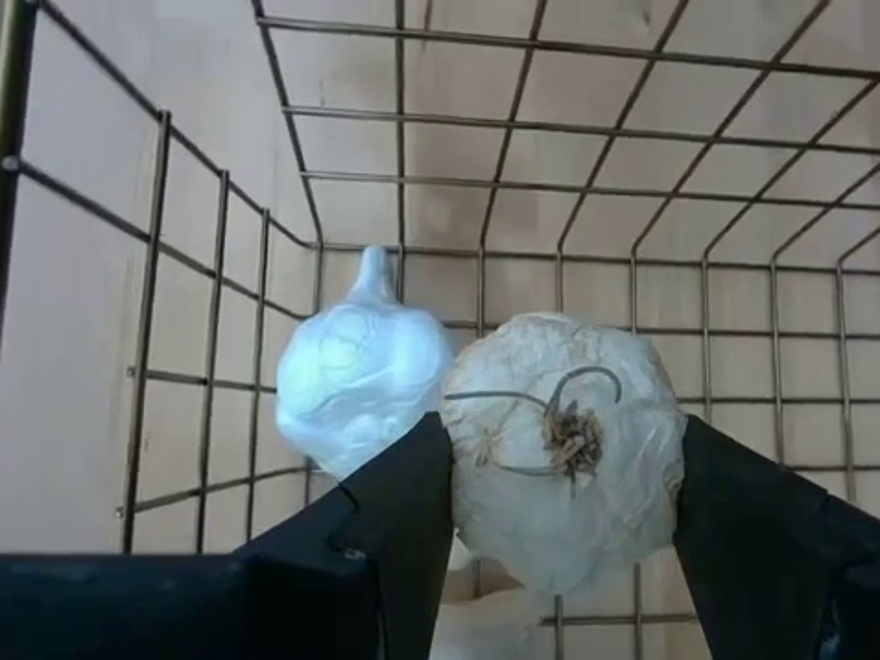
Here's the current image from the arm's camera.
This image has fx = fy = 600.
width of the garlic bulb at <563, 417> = 3 centimetres.
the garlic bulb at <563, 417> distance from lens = 9 centimetres.
